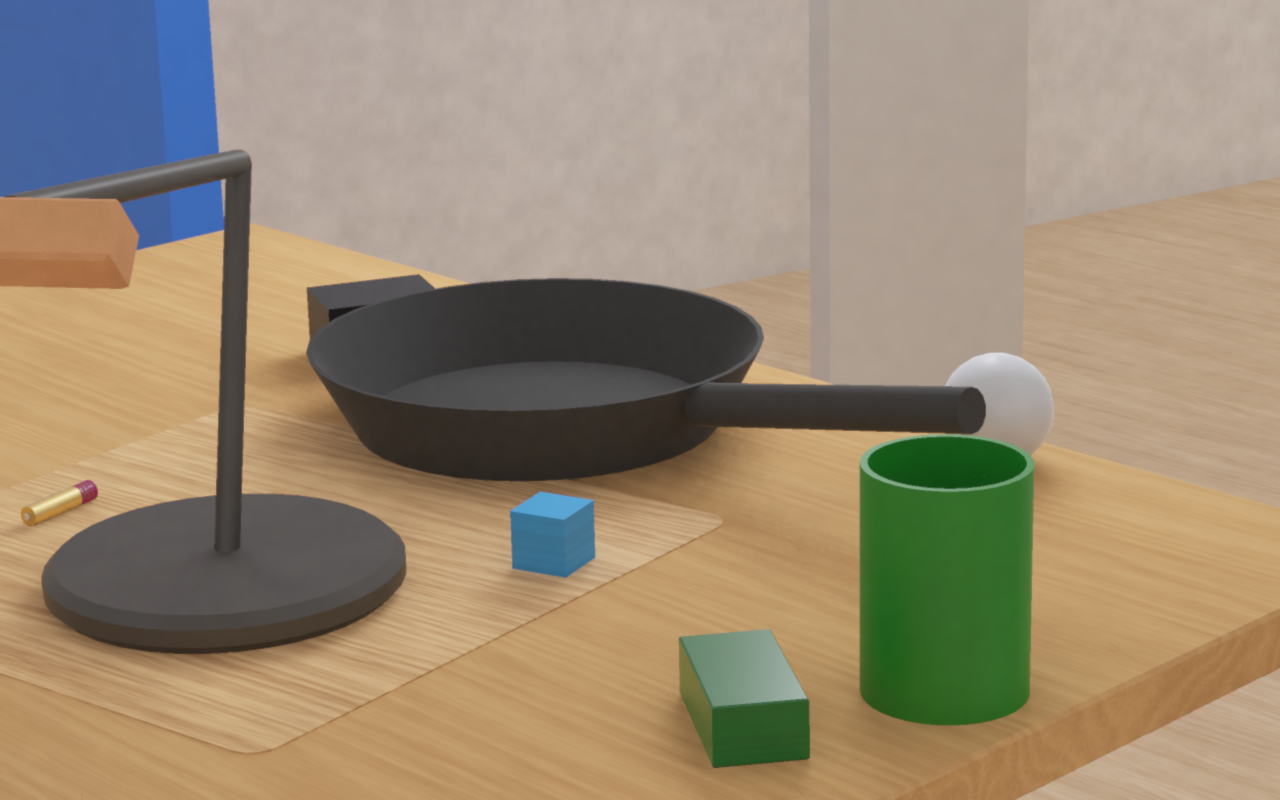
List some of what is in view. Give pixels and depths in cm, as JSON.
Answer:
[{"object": "battery", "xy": [59, 503], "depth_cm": 140.6}, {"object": "cube", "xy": [552, 534], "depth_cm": 131.3}]

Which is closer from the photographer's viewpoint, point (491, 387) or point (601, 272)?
point (491, 387)

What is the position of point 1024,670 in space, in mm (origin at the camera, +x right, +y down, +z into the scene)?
(155, 109, 1168)

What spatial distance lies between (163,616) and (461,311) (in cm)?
42.0

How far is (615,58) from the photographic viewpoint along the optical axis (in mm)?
4660

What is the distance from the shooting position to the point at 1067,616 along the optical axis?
49.66 inches

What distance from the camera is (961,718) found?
45.48 inches

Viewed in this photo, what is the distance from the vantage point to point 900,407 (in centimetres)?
134.2

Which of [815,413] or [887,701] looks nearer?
[887,701]

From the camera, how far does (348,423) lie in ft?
5.05

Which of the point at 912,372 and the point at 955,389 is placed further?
the point at 912,372

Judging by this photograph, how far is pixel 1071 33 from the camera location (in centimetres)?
515.3

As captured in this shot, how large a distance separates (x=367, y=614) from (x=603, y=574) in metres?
0.11

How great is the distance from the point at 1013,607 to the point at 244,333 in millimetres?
382

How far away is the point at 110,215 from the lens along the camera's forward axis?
102.4 cm

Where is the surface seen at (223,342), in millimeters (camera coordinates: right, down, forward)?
(-188, -26, 1309)

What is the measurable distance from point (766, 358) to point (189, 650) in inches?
128.74

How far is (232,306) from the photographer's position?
4.292ft
